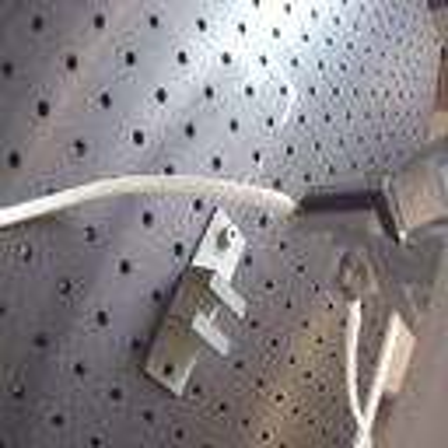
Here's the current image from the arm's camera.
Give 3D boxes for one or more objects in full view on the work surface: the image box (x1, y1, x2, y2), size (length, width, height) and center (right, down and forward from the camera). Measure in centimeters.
1. silver metal bracket: [144, 210, 245, 396], [8.8, 3.2, 2.9], [-0.9, 3.6, 21.4] cm

